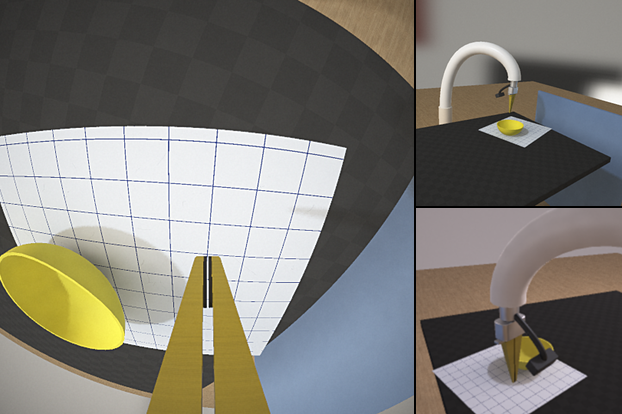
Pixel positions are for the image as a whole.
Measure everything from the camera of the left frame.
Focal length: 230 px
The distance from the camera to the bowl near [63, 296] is 0.232 m.
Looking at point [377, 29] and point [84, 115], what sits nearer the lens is point [84, 115].
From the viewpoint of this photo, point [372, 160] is 0.143 m away.
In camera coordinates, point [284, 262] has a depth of 0.194 m.
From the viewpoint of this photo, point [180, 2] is 0.101 m away.
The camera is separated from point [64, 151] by 0.152 m.
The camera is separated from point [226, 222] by 0.176 m.
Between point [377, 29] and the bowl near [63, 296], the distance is 1.322 m.
